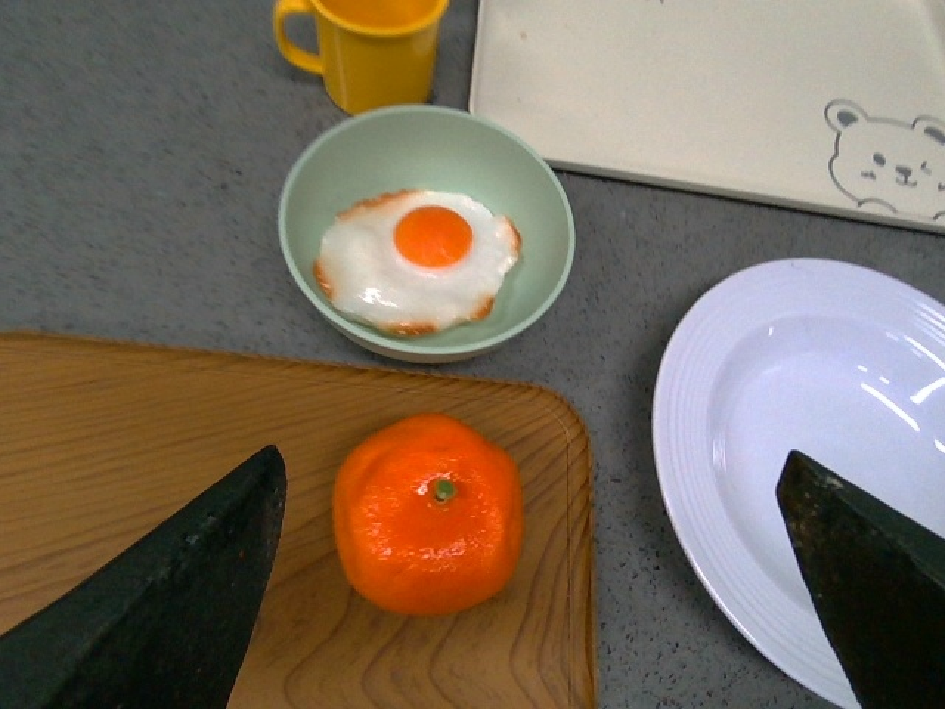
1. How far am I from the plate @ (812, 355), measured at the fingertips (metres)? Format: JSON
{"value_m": 0.284}
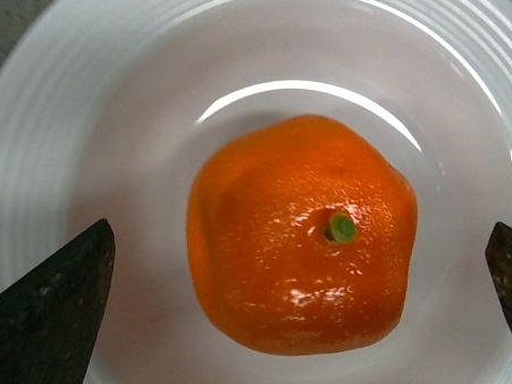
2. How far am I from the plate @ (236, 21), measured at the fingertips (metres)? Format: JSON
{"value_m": 0.094}
